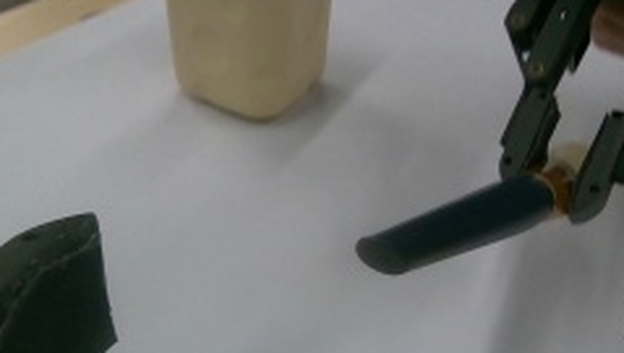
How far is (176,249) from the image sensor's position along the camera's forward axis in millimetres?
274

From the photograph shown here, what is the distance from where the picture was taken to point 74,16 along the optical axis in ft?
1.63

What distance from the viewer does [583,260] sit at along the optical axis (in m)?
0.29

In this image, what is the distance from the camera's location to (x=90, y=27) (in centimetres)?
43.9

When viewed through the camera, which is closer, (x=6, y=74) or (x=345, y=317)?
(x=345, y=317)

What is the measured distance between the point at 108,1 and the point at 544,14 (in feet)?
1.39

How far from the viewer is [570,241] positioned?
11.75 inches

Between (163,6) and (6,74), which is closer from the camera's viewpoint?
(6,74)

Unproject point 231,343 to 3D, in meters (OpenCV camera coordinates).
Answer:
(-0.034, 0.071, 0.237)

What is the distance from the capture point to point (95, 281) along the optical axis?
8.8 cm

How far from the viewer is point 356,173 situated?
1.077 ft

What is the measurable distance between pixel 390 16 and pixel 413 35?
3.5 centimetres

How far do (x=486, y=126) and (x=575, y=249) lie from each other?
110 millimetres

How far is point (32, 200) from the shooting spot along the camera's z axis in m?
0.29

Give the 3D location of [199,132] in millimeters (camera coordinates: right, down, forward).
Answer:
(-68, -27, 347)

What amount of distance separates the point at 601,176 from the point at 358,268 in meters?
0.12

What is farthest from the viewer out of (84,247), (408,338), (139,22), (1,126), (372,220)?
(139,22)
